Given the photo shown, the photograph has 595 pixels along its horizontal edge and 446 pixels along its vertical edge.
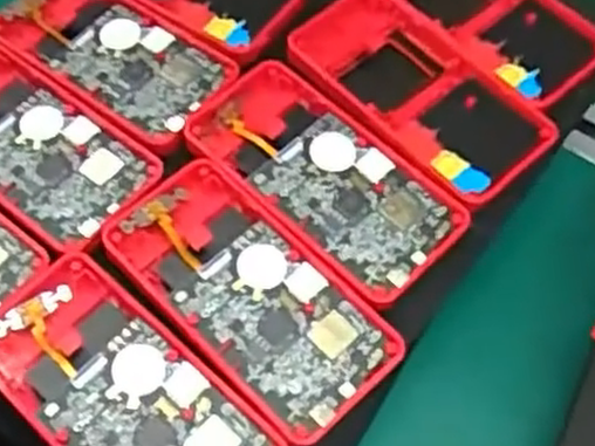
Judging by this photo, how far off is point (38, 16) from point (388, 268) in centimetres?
21.6

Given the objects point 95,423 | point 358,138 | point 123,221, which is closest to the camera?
point 95,423

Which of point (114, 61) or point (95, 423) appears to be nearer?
point (95, 423)

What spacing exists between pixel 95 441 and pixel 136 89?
0.169 metres

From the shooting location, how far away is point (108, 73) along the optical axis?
0.405 meters

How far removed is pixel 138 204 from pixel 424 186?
124 millimetres

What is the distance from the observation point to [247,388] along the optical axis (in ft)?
1.075

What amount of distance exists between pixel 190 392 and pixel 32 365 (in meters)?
0.064

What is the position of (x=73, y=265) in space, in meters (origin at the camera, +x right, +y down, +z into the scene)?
(-0.091, 0.017, 0.343)

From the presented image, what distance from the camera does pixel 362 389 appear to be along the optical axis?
334 millimetres

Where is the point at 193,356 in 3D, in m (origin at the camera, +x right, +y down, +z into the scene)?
(-0.040, 0.052, 0.331)

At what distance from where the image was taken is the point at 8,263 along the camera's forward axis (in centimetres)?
34.8

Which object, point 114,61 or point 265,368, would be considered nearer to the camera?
point 265,368

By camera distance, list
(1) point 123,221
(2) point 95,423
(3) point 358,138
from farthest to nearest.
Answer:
(3) point 358,138
(1) point 123,221
(2) point 95,423

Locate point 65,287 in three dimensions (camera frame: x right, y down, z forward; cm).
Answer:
(-9.5, 2.6, 34.3)

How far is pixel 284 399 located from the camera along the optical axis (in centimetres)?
33.0

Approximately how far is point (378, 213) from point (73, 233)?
13.0cm

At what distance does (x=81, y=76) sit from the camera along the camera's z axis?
403mm

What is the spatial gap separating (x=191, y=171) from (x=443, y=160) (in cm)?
11.4

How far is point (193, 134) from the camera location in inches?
14.95

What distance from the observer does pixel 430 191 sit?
378 millimetres

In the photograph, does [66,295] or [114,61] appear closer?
[66,295]

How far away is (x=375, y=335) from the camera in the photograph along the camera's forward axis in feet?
1.133
